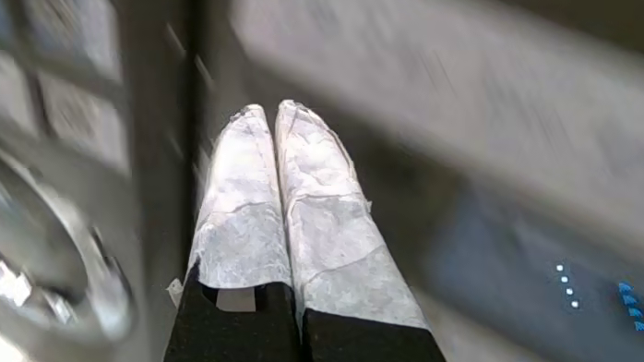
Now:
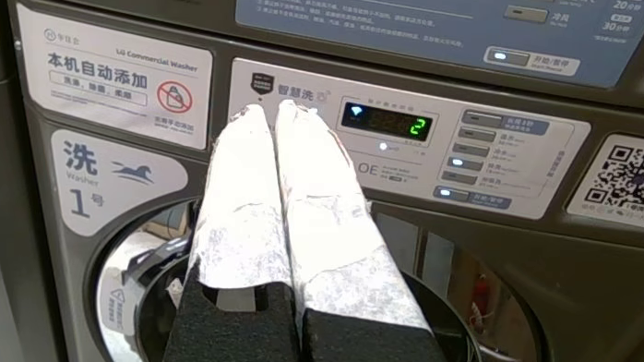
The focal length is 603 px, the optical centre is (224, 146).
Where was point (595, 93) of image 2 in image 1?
out of view
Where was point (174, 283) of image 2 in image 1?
out of view
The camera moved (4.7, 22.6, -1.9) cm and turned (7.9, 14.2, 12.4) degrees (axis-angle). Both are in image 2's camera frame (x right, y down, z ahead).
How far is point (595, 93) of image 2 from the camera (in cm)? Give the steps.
Match in image 1: out of view, so can't triangulate
Depth ≈ 44.4 cm
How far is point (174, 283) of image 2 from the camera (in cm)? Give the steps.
Match in image 1: out of view, so can't triangulate
Depth ≈ 69.3 cm
